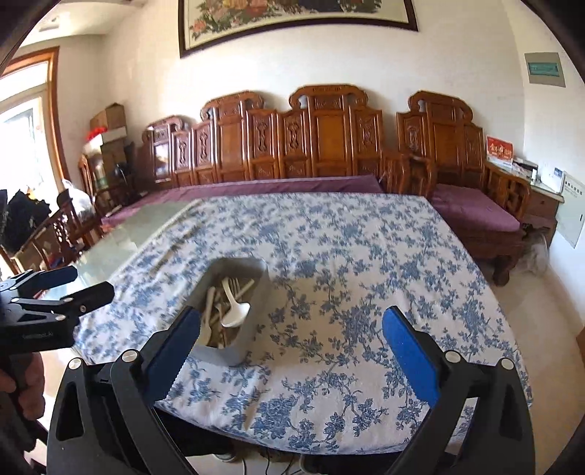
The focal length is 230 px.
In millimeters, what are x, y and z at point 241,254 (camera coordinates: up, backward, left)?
(-19, -555, 125)

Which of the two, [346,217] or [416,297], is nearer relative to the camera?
[416,297]

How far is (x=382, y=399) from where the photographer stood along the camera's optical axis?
231 millimetres

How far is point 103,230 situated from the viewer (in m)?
1.390

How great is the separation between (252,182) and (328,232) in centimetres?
97.5

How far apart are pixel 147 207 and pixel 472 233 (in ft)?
5.369

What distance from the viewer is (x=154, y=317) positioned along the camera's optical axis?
0.381 m

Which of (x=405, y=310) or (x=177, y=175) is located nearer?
(x=405, y=310)

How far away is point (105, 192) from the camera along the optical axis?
1.381m

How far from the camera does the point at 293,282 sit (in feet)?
1.478

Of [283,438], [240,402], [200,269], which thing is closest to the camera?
[283,438]

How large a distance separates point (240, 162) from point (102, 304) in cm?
154.5

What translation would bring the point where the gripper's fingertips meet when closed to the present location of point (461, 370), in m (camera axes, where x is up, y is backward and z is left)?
(-0.009, 0.074, -0.062)

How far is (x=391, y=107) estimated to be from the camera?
1.194m

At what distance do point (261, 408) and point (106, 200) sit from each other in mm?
2006

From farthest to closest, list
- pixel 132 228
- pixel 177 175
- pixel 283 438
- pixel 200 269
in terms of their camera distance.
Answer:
pixel 177 175, pixel 132 228, pixel 200 269, pixel 283 438

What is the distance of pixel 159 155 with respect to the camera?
163.1 cm

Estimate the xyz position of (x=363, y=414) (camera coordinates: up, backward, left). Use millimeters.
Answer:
(-214, -217, -92)

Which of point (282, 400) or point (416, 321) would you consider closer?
point (282, 400)

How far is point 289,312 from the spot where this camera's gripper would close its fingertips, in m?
0.267

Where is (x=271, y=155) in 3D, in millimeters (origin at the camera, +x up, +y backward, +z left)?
(621, -1451, 133)

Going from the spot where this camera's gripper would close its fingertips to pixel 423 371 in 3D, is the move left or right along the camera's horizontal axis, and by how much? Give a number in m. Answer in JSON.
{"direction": "right", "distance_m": 0.051}

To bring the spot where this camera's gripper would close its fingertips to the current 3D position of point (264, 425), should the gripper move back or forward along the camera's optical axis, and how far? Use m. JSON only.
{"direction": "forward", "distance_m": 0.089}

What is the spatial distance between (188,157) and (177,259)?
1.377 meters

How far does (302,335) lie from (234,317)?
0.114 metres

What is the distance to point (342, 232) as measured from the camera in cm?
59.5

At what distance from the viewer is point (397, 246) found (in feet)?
1.691
